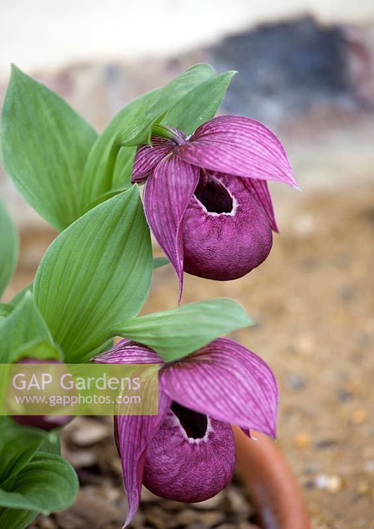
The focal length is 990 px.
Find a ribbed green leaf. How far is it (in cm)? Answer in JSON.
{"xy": [96, 274], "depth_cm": 43.0}
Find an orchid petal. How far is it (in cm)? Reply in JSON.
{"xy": [170, 205], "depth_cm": 40.9}
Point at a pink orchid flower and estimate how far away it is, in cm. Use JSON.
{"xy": [212, 194], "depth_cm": 42.6}
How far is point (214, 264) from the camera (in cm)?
41.2
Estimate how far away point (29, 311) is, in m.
0.378
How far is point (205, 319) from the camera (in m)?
0.387
